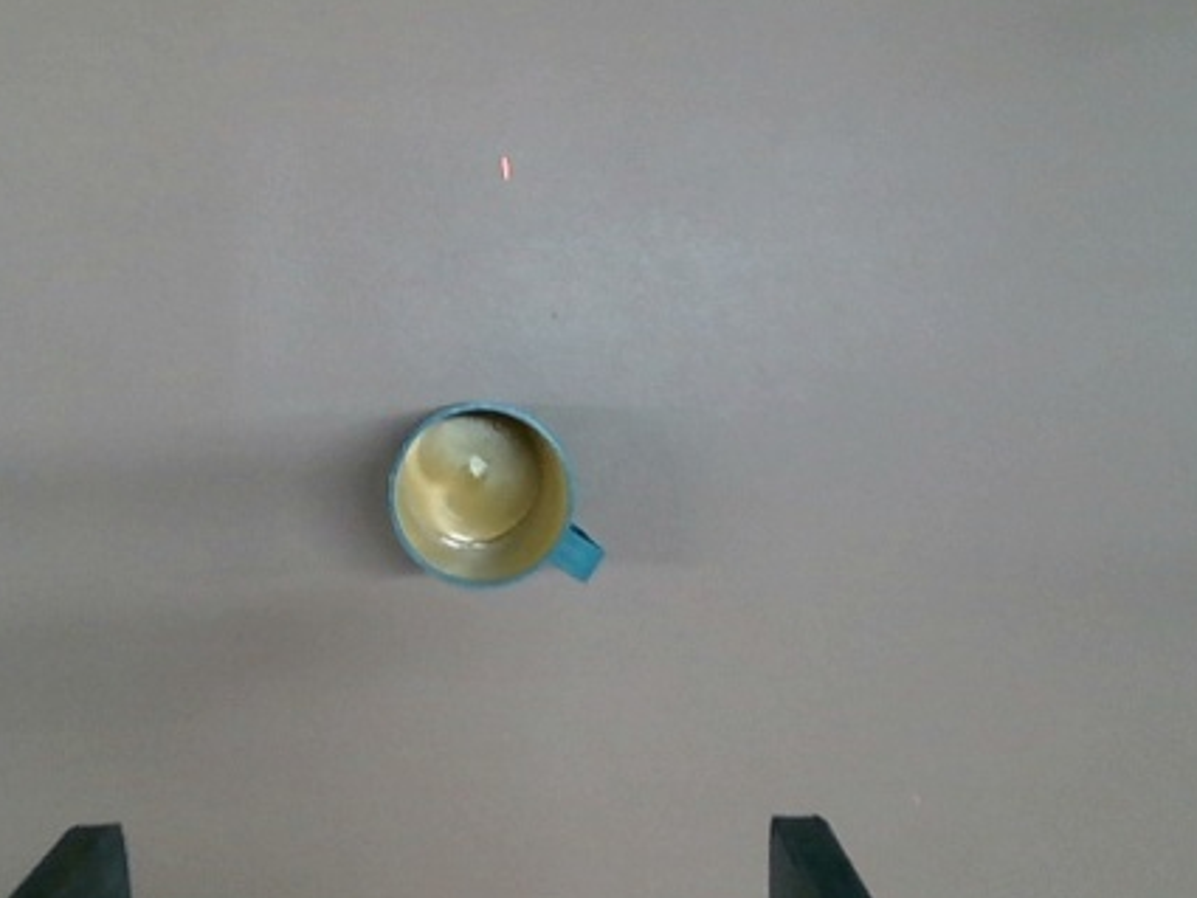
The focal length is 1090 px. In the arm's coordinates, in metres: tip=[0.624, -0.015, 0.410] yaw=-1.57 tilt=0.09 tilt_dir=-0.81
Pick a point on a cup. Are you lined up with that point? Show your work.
Cup: at (480, 474)
Spot straight below the gripper: (444, 516)
Gap right in the picture: about 0.018 m
Gap up in the picture: about 0.022 m
Picture right, in the arm's axes = (cos(yaw), sin(yaw)) = (cos(-1.57), sin(-1.57)) = (0.001, -1.000)
Picture up, in the arm's axes = (-sin(yaw), cos(yaw)) = (1.000, 0.001)
Move = gap right * picture right + gap up * picture up = 0.018 * (0.001, -1.000) + 0.022 * (1.000, 0.001) = (0.022, -0.018) m
New position = tip + move = (0.624, -0.015) + (0.022, -0.018) = (0.646, -0.033) m
Distance to move = sqrt(0.022^2 + (-0.018)^2) = 0.028 m
Lined up (within 0.02 m)? 0.028 >= 0.02, so no
